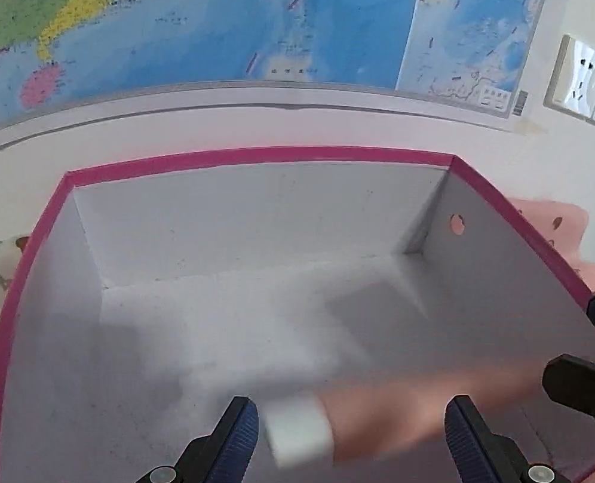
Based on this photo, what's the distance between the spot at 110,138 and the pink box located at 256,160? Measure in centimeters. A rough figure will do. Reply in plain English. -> The Euclidean distance from the spot at 110,138 to the pink box located at 256,160 measures 11 cm.
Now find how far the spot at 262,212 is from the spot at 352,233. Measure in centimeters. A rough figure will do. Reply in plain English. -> The actual distance between the spot at 352,233 and the spot at 262,212 is close to 8 cm.
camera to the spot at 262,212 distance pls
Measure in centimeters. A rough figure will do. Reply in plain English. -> In camera coordinates, the spot at 262,212 has a depth of 26 cm.
